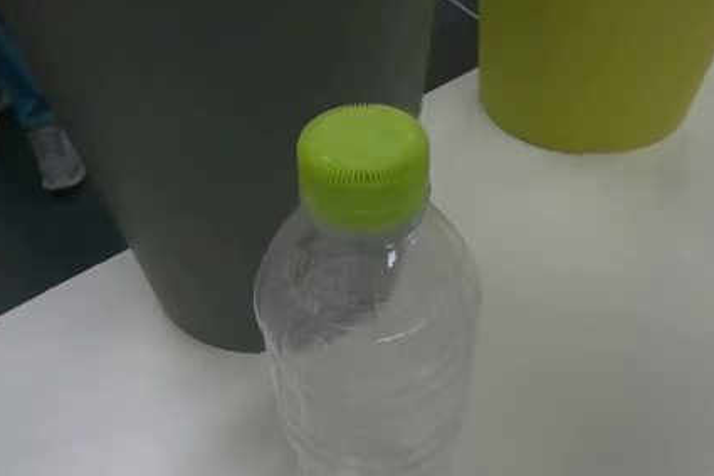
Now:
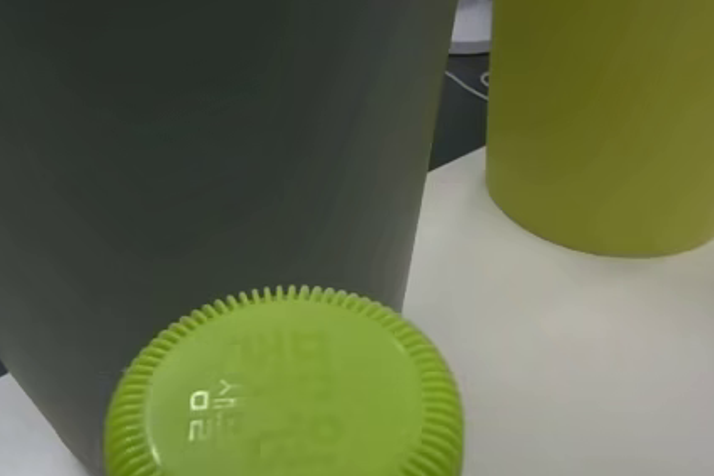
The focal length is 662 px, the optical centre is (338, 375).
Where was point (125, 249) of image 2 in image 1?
[234, 130]
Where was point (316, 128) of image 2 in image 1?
[352, 46]
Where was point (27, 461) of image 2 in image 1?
[132, 320]
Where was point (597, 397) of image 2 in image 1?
[563, 260]
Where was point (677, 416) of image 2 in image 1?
[625, 271]
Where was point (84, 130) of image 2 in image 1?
[219, 51]
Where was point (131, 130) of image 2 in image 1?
[245, 50]
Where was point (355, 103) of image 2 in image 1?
[376, 29]
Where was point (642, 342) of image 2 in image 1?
[602, 219]
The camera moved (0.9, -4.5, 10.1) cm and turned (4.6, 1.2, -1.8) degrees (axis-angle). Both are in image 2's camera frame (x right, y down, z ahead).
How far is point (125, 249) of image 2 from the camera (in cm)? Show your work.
Same point in image 1: (234, 130)
Lens distortion: small
Without the rotation = (234, 130) rotated by (-4.6, -1.2, 1.8) degrees = (229, 185)
Shift in x = 229 - 125 = 104 px
Pixels from centre = 229 - 338 = -109 px
Depth = (focal length * move right - pixels from centre * move ahead) / shift = (662 * 0.9 - (-109) * 10.1) / 104 = (595.8 - (-1100.9)) / 104 = 1696.7 / 104 = 16.3 cm
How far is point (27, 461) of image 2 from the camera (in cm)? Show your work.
Same point in image 1: (132, 320)
Lens distortion: small
Without the rotation = (132, 320) rotated by (-4.6, -1.2, 1.8) degrees = (119, 366)
Shift in y = 366 - 461 = -95 px
Pixels from centre = 366 - 375 = -9 px
Depth = (focal length * move down - pixels from centre * move ahead) / shift = (662 * (-4.5) - (-9) * 10.1) / (-95) = (-2979 - (-90.9)) / (-95) = -2888.1 / (-95) = 30.4 cm
